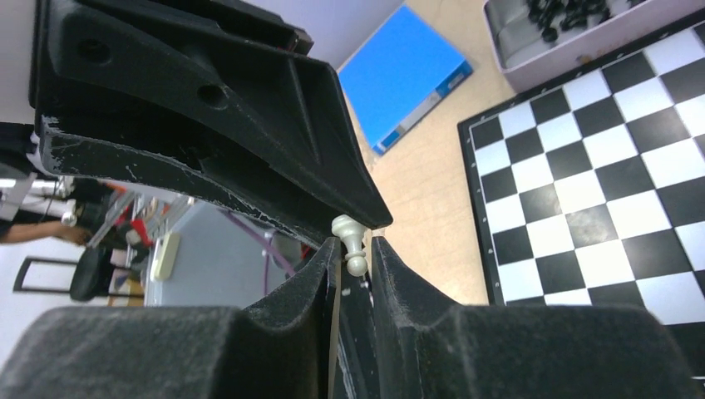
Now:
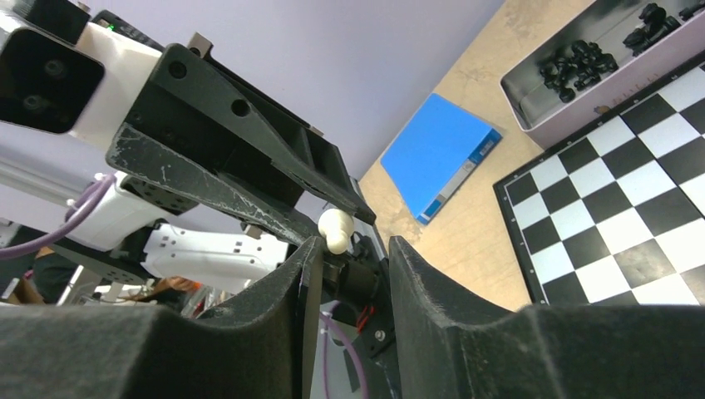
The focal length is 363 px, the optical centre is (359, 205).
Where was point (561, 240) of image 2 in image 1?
[518, 193]
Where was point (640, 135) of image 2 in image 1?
[616, 95]
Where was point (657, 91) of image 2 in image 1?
[644, 47]
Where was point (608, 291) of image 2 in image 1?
[553, 248]
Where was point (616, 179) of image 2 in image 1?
[582, 138]
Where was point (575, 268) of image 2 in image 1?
[527, 223]
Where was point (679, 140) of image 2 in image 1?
[652, 107]
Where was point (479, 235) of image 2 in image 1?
[435, 174]
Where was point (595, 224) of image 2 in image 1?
[554, 181]
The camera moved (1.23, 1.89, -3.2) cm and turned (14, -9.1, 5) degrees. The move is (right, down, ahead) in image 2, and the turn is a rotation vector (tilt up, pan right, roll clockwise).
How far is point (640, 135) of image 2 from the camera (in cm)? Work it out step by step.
In image 1: (616, 95)
Lens distortion: small
With the camera's turn undone = (616, 95) rotated by (-14, 9.1, -5) degrees = (688, 153)
Parallax in x = 688 - 640 = 48 px
Pixels from centre = 688 - 359 = 329 px
Depth = (focal length * move right - pixels from centre * move ahead) / parallax = (363 * 1.23 - 329 * (-3.2)) / 48 = (446.49 - (-1052.8)) / 48 = 1499.29 / 48 = 31.2 cm
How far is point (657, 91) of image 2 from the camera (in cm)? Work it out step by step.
In image 1: (644, 47)
Lens distortion: small
With the camera's turn undone = (644, 47) rotated by (-14, 9.1, -5) degrees = (706, 102)
Parallax in x = 706 - 657 = 49 px
Pixels from centre = 706 - 359 = 347 px
Depth = (focal length * move right - pixels from centre * move ahead) / parallax = (363 * 1.23 - 347 * (-3.2)) / 49 = (446.49 - (-1110.4)) / 49 = 1556.89 / 49 = 31.8 cm
